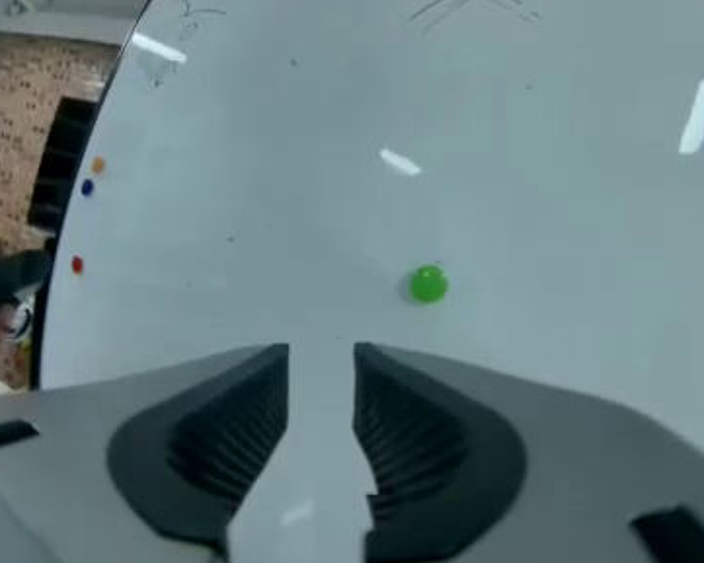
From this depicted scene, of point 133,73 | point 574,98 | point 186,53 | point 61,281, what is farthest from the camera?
point 61,281

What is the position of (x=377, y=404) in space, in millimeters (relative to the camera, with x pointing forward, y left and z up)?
(105, -9, -43)

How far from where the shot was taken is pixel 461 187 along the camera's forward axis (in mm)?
223

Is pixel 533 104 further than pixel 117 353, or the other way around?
pixel 117 353

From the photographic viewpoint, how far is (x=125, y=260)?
1.070 feet

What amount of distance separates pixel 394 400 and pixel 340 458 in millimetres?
207

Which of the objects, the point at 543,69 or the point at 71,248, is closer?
the point at 543,69

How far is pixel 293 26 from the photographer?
0.825 ft

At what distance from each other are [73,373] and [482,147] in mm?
644

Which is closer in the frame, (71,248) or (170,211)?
(170,211)

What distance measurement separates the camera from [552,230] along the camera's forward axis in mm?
208

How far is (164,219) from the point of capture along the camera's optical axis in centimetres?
30.4

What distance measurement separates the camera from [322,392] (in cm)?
26.1

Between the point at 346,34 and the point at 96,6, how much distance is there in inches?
128.16

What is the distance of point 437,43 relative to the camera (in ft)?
0.707

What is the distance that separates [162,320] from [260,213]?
17.7cm

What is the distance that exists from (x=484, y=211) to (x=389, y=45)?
0.185 meters

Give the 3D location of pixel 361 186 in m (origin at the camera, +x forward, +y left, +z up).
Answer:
(0.243, -0.009, 0.080)

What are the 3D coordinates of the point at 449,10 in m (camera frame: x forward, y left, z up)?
(0.208, -0.108, 0.259)

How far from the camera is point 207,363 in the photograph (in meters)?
0.099

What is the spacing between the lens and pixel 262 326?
27.3cm

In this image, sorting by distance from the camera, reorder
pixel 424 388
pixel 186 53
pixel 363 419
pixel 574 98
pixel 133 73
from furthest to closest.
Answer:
pixel 133 73 → pixel 186 53 → pixel 574 98 → pixel 363 419 → pixel 424 388

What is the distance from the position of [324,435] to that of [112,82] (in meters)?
0.639
